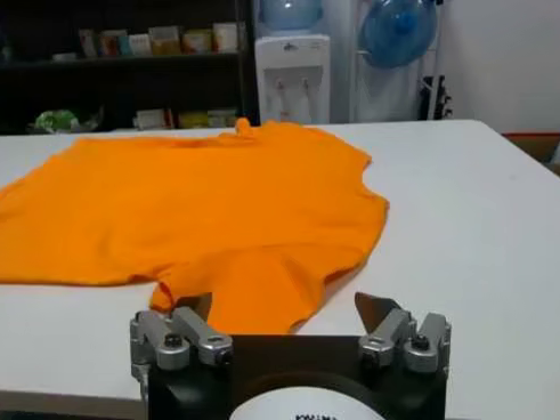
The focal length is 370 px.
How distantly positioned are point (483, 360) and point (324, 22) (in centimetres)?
162.1

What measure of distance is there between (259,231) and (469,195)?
0.259 meters

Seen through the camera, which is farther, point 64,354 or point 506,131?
point 506,131

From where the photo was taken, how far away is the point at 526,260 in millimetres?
347

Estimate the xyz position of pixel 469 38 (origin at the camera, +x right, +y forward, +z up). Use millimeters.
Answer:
(885, 1771, 803)

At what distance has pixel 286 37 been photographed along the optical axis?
4.859 ft

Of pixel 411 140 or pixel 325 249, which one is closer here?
pixel 325 249

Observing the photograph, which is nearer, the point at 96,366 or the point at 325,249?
the point at 96,366

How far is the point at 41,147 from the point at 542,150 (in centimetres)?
213.8

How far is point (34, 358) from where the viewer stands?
0.274 metres

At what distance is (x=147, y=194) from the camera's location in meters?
0.500

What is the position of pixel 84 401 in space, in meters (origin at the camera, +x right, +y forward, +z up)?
(-0.134, 0.249, -0.131)

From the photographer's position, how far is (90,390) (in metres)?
0.249

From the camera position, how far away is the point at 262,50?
4.858 feet

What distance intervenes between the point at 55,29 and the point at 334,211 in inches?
81.89

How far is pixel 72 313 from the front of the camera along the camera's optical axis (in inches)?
12.42

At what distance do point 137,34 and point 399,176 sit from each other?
1.801m

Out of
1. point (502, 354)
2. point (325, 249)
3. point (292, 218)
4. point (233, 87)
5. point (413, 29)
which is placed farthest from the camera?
point (233, 87)

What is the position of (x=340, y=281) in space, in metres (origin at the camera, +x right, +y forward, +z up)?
(0.054, 0.337, -0.064)

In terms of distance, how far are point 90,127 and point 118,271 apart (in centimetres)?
180.3

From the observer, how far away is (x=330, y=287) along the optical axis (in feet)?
1.087

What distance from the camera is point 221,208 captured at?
0.462m

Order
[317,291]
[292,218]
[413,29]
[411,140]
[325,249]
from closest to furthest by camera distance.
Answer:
[317,291] → [325,249] → [292,218] → [411,140] → [413,29]
